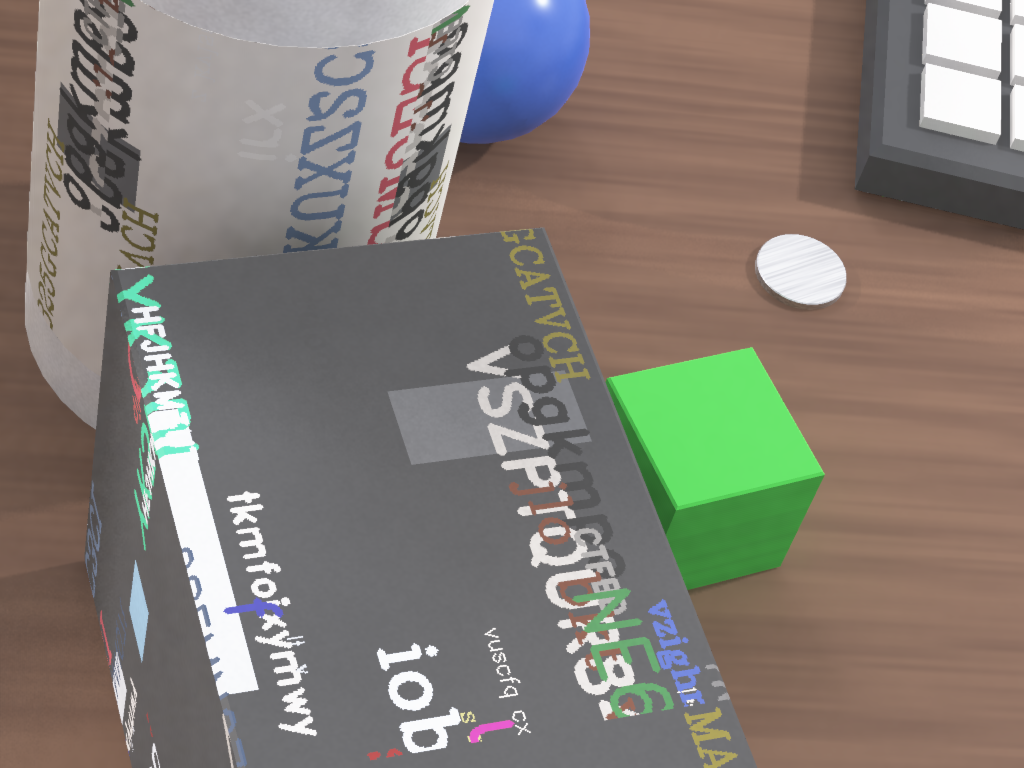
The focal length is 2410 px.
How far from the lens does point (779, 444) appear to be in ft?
1.342

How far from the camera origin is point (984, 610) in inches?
16.99

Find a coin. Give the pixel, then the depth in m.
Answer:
(800, 272), 0.472 m

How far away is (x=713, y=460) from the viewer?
404 millimetres

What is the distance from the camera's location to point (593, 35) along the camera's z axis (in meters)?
0.507

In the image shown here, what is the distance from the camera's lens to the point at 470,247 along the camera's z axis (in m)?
0.360

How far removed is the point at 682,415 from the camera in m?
0.409

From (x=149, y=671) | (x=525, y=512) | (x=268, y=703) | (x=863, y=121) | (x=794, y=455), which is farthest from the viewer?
(x=863, y=121)

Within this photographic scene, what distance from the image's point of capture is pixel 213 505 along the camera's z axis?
32.3cm

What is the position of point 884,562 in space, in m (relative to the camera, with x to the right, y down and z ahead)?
(0.067, 0.032, 0.434)

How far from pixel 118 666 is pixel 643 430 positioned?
95 mm

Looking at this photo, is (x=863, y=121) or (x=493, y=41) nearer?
(x=493, y=41)

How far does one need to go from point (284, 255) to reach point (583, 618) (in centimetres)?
7.2

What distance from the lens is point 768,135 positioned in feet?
1.634

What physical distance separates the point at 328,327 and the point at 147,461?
3.3 centimetres

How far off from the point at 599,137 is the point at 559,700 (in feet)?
0.647

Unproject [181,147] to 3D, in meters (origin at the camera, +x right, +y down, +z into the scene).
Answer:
(-0.049, -0.035, 0.359)
